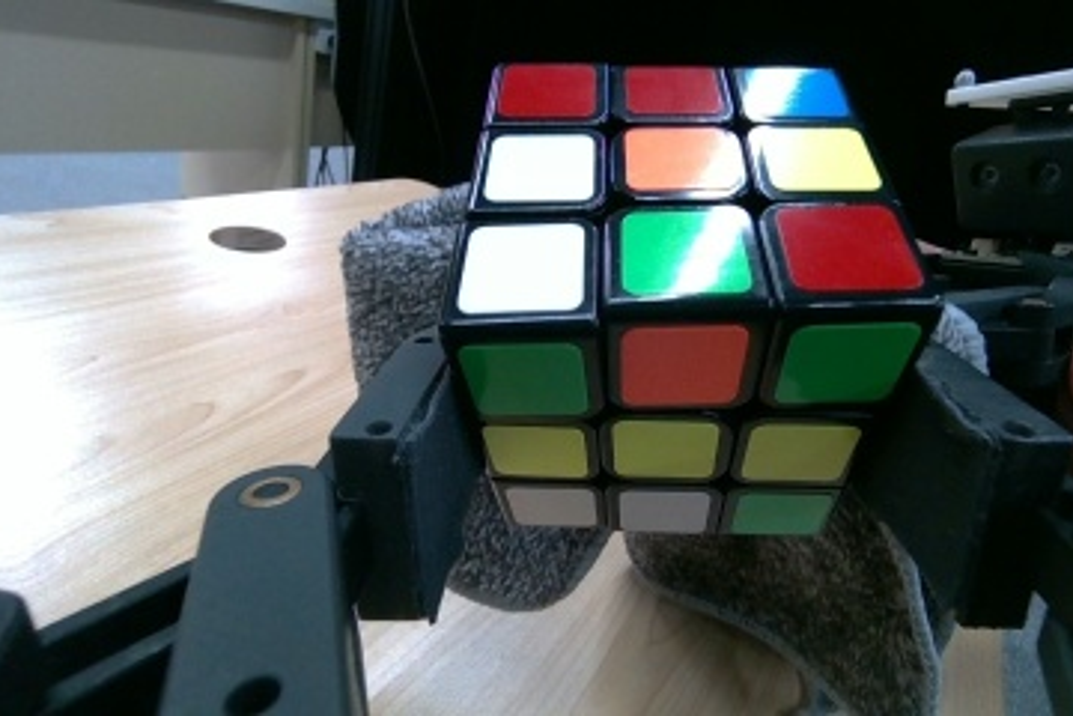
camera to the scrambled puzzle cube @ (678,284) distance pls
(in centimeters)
8.0
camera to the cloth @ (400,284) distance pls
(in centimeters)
16.2
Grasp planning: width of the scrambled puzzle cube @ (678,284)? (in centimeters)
6.1
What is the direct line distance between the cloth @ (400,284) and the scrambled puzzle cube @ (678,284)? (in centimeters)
10.1
